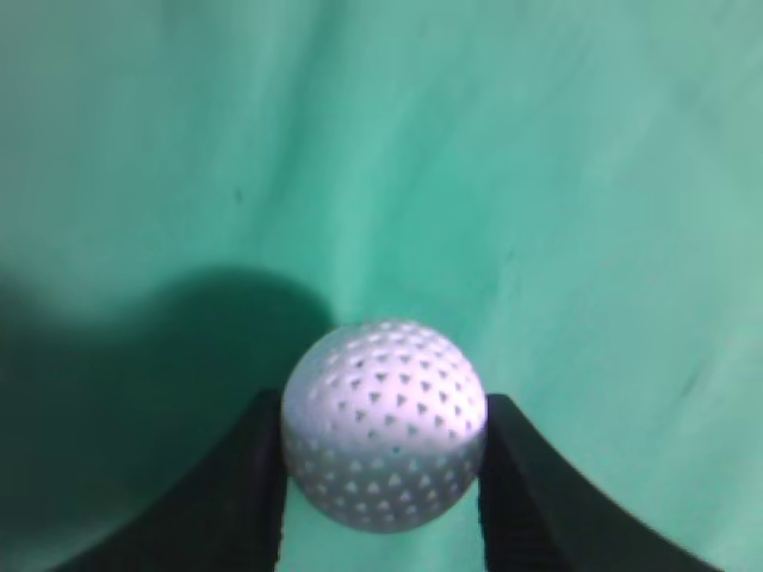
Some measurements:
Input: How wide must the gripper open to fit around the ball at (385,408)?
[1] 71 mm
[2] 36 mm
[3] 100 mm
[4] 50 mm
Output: [2] 36 mm
